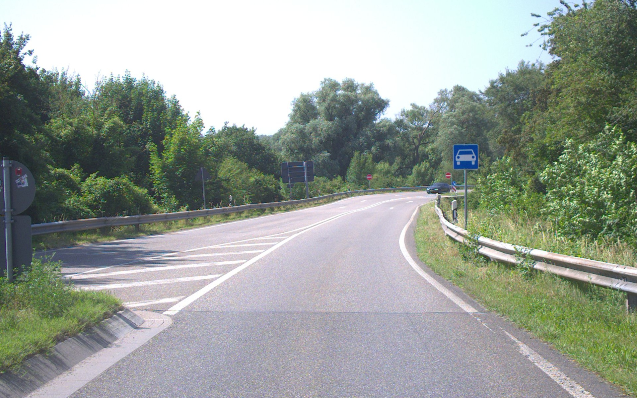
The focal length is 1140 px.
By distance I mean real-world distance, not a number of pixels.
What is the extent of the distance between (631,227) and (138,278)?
1158 cm

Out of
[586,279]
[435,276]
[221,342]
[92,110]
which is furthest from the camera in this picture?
[92,110]

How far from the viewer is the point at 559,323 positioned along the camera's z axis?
11944mm

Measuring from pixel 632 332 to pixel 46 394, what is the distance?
594 cm

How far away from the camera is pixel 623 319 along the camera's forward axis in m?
12.2

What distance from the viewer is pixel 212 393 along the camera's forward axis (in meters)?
8.30

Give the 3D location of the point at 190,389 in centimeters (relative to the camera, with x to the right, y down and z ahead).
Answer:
(-93, 143, 841)

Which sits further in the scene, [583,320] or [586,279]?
[586,279]

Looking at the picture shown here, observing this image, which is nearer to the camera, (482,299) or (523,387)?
(523,387)

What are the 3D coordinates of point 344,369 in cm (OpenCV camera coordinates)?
(23, 143, 936)

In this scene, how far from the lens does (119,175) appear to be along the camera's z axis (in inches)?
2420

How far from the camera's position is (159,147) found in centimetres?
7180

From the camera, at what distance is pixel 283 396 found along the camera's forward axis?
8.13 metres

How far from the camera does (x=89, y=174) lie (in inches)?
2179

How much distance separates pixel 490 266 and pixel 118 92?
5737cm

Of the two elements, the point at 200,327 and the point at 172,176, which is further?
the point at 172,176

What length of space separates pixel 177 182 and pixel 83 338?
57.9 meters

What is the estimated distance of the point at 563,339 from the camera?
36.0 feet

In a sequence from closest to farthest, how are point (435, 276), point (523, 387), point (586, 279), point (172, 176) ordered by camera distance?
point (523, 387) → point (586, 279) → point (435, 276) → point (172, 176)

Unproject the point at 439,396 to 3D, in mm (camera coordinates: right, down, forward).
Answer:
(887, 1445, 8197)

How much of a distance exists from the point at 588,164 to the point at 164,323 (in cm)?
1943

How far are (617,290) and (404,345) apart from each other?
4.23 metres

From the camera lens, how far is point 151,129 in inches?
2858
